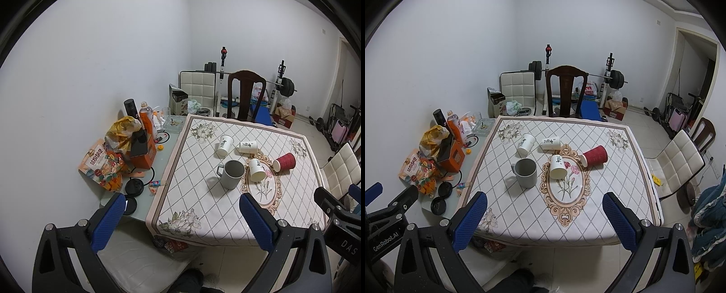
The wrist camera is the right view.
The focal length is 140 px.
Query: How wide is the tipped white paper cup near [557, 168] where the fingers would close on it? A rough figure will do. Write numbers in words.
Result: six centimetres
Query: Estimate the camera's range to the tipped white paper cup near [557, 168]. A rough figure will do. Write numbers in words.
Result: fifty-five centimetres
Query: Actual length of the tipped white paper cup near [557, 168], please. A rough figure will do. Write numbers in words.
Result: eleven centimetres
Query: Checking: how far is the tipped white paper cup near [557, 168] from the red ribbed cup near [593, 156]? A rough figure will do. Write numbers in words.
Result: eighteen centimetres
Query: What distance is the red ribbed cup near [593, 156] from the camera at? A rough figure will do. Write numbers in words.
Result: sixty centimetres
